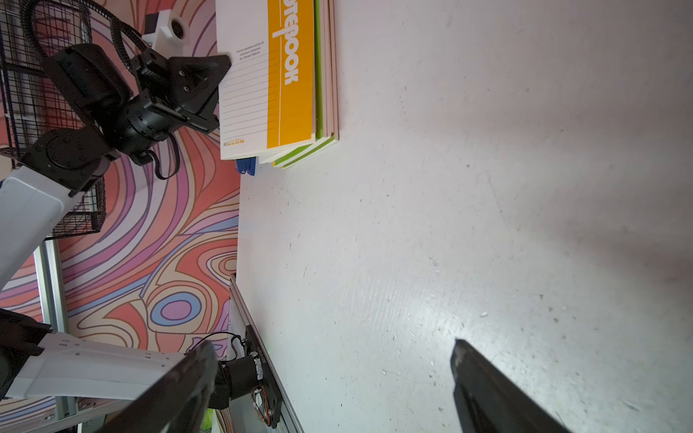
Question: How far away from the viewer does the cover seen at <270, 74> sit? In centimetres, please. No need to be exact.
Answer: The camera is 30 cm from the cover seen at <270, 74>.

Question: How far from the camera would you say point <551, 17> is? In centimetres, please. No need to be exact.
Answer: Roughly 13 cm.

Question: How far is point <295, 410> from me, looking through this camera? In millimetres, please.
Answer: I'd estimate 377 mm.

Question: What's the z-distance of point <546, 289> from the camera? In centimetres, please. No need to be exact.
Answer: Roughly 13 cm.

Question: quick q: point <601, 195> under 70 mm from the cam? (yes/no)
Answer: no

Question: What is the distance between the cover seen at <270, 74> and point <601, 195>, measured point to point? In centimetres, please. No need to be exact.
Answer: About 31 cm apart.

